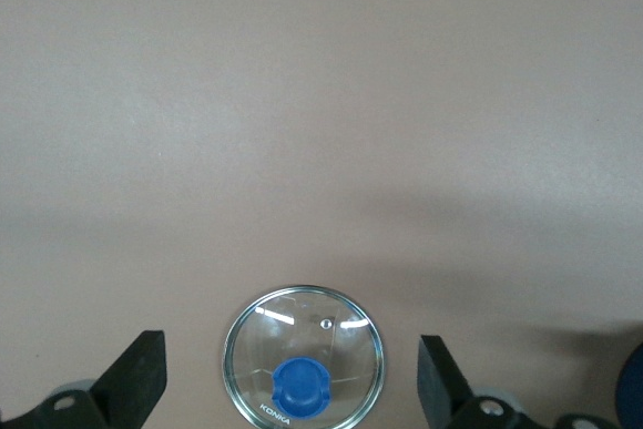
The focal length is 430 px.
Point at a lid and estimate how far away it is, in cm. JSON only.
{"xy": [304, 361], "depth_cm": 41.0}
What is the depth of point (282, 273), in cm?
45.5
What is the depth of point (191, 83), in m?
0.440
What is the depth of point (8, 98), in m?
0.440
